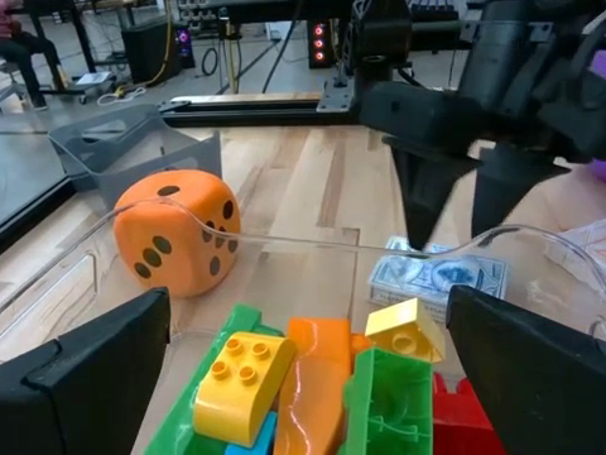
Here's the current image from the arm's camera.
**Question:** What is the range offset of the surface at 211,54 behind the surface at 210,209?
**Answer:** 4328 millimeters.

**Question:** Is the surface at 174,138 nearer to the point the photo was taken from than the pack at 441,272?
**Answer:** Nope.

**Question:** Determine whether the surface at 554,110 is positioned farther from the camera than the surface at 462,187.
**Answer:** Nope.

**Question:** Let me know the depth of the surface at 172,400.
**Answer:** 251 millimeters.

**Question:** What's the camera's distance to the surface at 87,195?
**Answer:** 457 millimeters.

